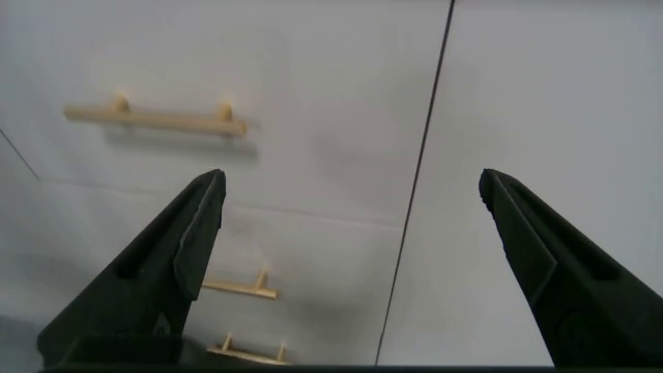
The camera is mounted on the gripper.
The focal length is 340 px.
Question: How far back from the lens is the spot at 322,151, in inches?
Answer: about 11.8 in

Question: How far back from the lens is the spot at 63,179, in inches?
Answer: about 14.3 in

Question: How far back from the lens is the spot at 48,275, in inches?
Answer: about 21.9 in

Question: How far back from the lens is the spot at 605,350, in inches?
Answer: about 2.6 in

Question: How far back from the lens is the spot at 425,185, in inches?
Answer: about 12.4 in

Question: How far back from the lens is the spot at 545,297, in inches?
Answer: about 3.4 in

